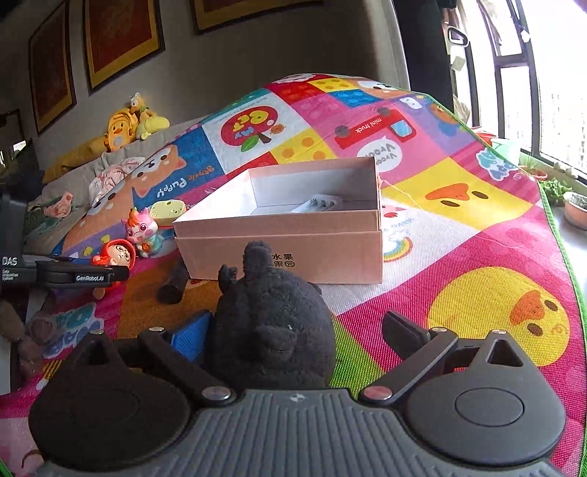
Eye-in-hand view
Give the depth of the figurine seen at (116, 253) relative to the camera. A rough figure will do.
About 29 centimeters.
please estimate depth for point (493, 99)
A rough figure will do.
About 225 centimeters.
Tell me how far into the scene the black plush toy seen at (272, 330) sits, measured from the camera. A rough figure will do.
About 10 centimeters.
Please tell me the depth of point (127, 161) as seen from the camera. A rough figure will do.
About 115 centimeters.
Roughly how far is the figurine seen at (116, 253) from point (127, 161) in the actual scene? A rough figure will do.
About 115 centimeters.
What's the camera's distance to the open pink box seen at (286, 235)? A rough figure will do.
About 22 centimeters.
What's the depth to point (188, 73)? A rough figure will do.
About 121 centimeters.
